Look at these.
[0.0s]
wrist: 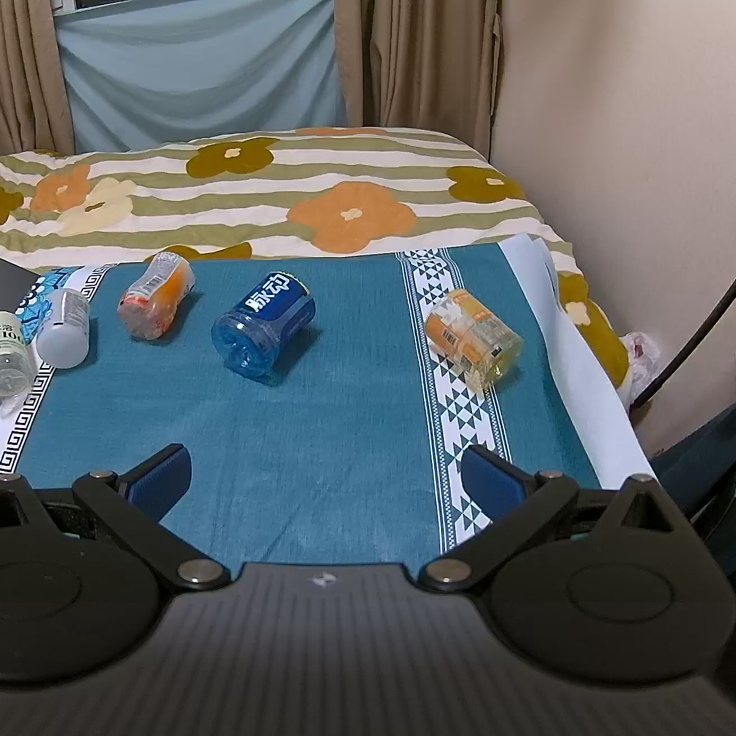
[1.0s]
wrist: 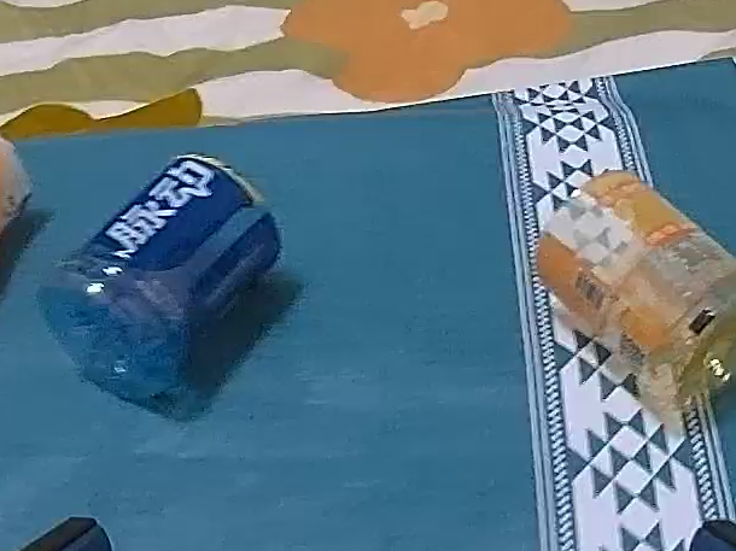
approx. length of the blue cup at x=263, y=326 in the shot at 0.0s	0.11 metres.
